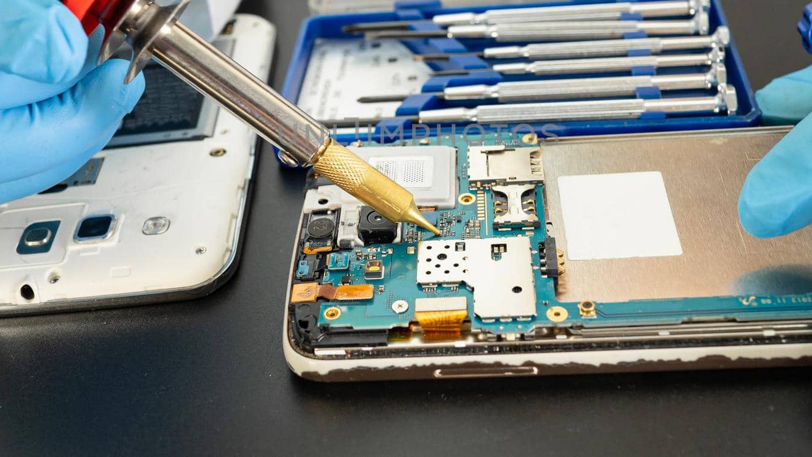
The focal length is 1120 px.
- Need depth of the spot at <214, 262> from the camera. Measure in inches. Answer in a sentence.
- Measured from the camera, the spot at <214, 262> is 10.3 inches away.
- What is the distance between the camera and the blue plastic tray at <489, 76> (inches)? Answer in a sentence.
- The camera's distance to the blue plastic tray at <489, 76> comes out to 11.9 inches.
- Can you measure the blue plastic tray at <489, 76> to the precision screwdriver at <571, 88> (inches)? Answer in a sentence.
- Going straight from the blue plastic tray at <489, 76> to the precision screwdriver at <571, 88> covers 0.9 inches.
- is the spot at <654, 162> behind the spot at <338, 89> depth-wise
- no
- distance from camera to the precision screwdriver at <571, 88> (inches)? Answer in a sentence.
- The estimated depth of the precision screwdriver at <571, 88> from the camera is 11.6 inches.
